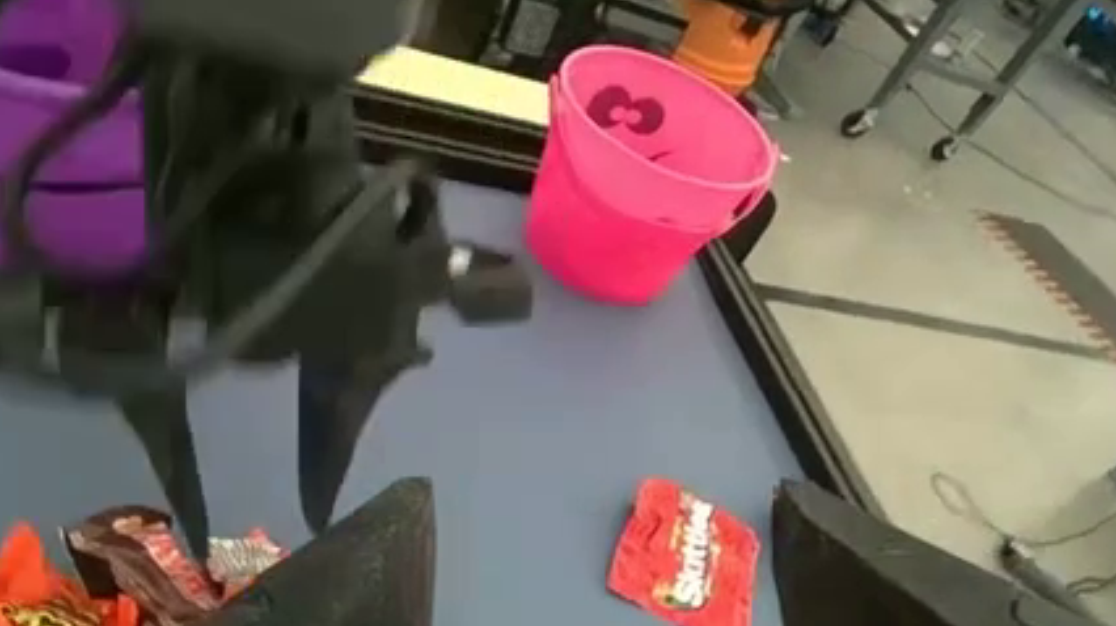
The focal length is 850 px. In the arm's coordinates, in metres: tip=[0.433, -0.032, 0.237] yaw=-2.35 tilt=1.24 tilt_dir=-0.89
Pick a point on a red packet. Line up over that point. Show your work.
Red packet: at (685, 559)
Where the gripper would land: below the picture
Gap right in the picture ≈ 0.146 m
Gap up in the picture ≈ 0.189 m
Picture right, in the arm's axes = (cos(yaw), sin(yaw)) = (cos(-2.35), sin(-2.35)) = (-0.703, -0.711)
Picture up, in the arm's axes = (-sin(yaw), cos(yaw)) = (0.711, -0.703)
Move = gap right × picture right + gap up × picture up = 0.146 × (-0.703, -0.711) + 0.189 × (0.711, -0.703) = (0.032, -0.237) m
New position = tip + move = (0.433, -0.032) + (0.032, -0.237) = (0.465, -0.269) m
Distance to move = √(0.032² + (-0.237)²) = 0.239 m
Already lined up (within 0.02 m)? 0.239 ≥ 0.02, so no
